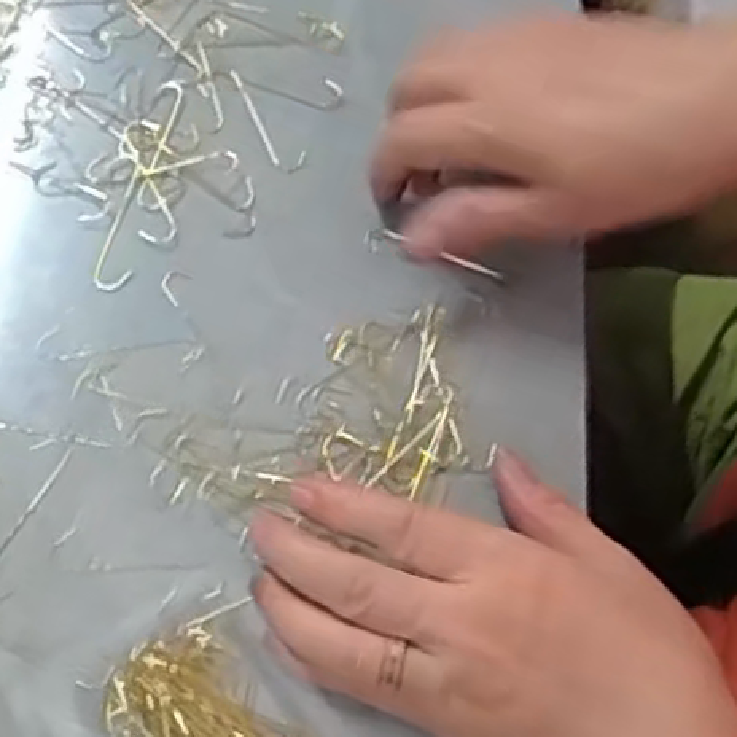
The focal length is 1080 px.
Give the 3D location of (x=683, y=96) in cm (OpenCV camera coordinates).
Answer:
(10.2, -8.9, 36.7)

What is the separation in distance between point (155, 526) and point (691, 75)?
238 millimetres

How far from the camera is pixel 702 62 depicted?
373mm

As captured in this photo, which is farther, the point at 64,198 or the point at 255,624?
the point at 64,198

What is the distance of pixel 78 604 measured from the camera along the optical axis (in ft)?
1.197

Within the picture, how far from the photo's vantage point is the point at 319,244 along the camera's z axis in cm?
43.7

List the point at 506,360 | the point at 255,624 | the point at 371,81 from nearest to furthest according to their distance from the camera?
the point at 255,624
the point at 506,360
the point at 371,81

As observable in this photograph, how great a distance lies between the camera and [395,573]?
332 mm

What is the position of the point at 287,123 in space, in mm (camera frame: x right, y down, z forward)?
(-35, -105, 464)

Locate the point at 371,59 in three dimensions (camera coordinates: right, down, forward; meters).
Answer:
(0.001, -0.136, 0.478)

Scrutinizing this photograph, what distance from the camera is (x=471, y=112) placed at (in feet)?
1.253

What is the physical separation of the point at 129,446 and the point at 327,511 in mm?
86

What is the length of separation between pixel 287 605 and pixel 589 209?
16.9cm

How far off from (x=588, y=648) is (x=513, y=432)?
0.095 meters

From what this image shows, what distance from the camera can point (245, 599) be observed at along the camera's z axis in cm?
36.7

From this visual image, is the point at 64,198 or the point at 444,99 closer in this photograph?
the point at 444,99

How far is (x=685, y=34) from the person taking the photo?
381mm

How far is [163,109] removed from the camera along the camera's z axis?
18.11 inches

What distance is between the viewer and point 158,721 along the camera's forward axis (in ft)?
1.102

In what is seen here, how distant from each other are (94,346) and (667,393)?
1.071ft

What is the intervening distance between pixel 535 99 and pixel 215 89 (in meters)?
0.157

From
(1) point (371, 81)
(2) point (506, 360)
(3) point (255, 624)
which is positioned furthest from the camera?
(1) point (371, 81)

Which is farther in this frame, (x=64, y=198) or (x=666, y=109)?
(x=64, y=198)
